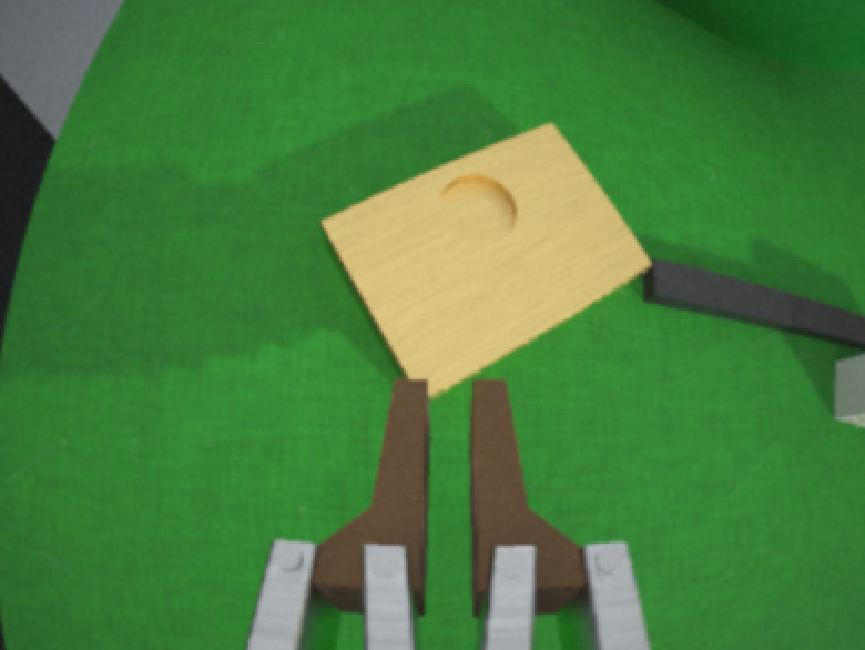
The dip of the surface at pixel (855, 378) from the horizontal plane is 90°.
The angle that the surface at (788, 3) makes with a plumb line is 18°.
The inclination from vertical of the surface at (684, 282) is 90°.
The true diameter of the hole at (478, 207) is 2.1 centimetres.
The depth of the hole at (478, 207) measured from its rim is 0.4 centimetres.
